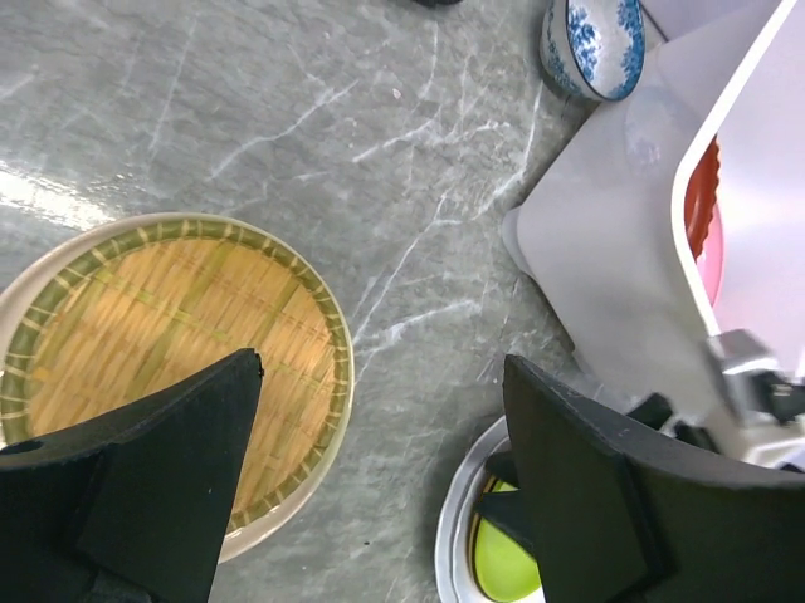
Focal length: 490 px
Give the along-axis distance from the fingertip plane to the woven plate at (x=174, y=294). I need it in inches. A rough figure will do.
4 in.

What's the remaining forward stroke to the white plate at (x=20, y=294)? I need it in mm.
63 mm.

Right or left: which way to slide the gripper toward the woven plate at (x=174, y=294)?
Left.

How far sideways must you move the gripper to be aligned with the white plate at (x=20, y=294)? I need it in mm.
171 mm to the left.

